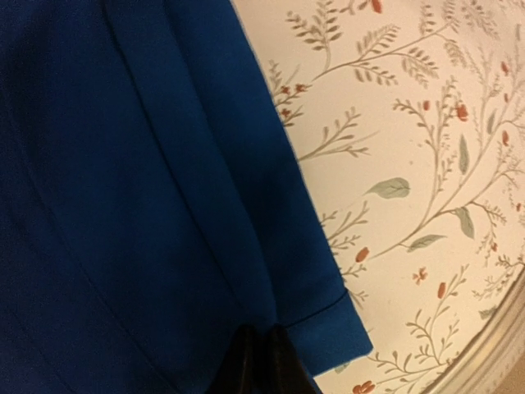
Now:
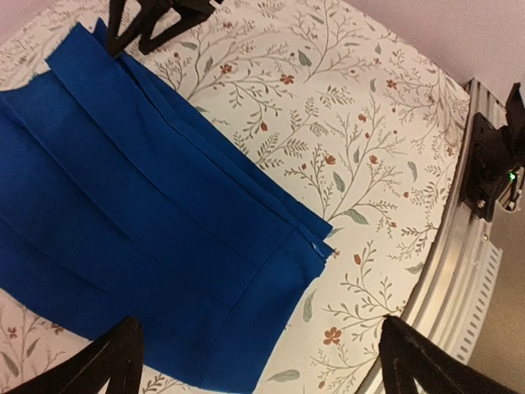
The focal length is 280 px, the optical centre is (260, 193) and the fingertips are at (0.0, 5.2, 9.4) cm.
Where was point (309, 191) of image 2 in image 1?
[423, 155]
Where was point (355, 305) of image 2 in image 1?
[408, 355]
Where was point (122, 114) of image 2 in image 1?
out of view
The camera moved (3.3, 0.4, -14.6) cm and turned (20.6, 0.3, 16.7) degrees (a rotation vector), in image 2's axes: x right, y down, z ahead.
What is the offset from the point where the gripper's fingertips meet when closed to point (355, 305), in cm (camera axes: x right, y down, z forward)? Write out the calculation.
In image 1: (408, 355)
Lens distortion: too large to triangulate
Depth ≈ 24.7 cm
Right of the camera ≈ 9.3 cm
Down from the camera ≈ 10.9 cm
Offset = (right, down, depth) − fingertips = (9.3, 10.9, 24.7) − (0.0, 5.2, 9.4) = (9.3, 5.7, 15.3) cm
Between the fingers? no
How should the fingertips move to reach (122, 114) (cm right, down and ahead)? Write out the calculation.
In image 1: out of view, so can't triangulate
Depth ≈ 24.6 cm
Right of the camera ≈ -13.6 cm
Down from the camera ≈ -7.8 cm
Offset = (right, down, depth) − fingertips = (-13.6, -7.8, 24.6) − (0.0, 5.2, 9.4) = (-13.6, -13.0, 15.2) cm
Between the fingers? no
